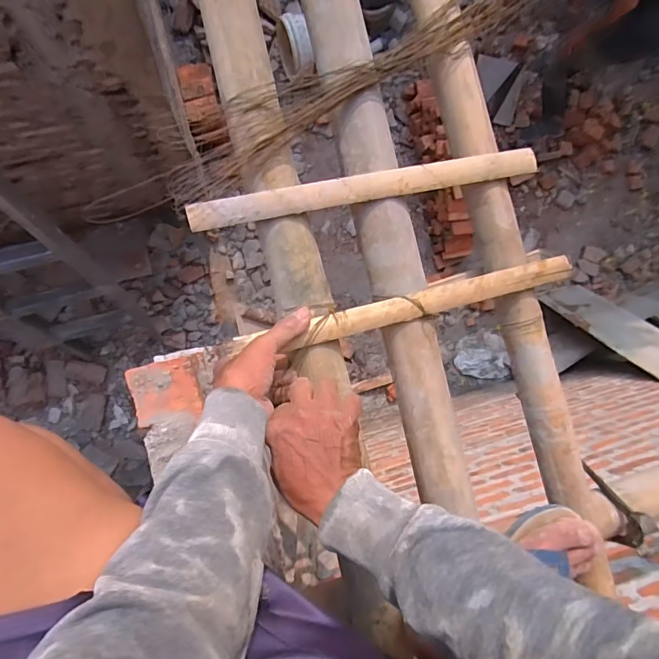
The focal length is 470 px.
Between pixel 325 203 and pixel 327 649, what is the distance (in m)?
0.421

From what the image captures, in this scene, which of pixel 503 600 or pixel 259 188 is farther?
pixel 259 188

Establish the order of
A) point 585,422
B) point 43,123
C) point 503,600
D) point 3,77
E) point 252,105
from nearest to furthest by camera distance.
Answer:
point 503,600
point 252,105
point 3,77
point 43,123
point 585,422

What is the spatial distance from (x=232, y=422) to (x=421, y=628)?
0.697ft

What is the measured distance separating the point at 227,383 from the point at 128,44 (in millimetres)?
1241

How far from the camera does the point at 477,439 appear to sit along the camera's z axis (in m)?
2.130

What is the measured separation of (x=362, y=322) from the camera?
0.515 metres

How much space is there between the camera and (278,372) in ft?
1.734

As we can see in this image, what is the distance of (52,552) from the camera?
29.1cm

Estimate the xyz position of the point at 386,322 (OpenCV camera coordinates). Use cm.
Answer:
(6.4, -0.8, 52.0)

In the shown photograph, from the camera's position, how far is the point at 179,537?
313 mm

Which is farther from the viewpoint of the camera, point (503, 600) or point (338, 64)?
point (338, 64)

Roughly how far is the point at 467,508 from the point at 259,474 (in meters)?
0.289

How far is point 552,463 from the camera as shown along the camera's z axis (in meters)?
0.590

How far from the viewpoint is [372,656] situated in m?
0.395

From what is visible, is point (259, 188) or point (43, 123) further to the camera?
point (43, 123)

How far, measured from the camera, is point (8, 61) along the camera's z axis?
1242 millimetres

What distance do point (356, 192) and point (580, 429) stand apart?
1.877 meters

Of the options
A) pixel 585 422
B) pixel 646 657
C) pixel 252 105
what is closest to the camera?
pixel 646 657

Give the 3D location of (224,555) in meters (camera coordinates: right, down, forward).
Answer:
(-0.071, 0.154, 0.319)

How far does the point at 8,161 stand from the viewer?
1.743 meters

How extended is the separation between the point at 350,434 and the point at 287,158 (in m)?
0.307

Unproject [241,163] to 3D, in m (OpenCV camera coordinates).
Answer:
(-0.096, -0.181, 0.510)
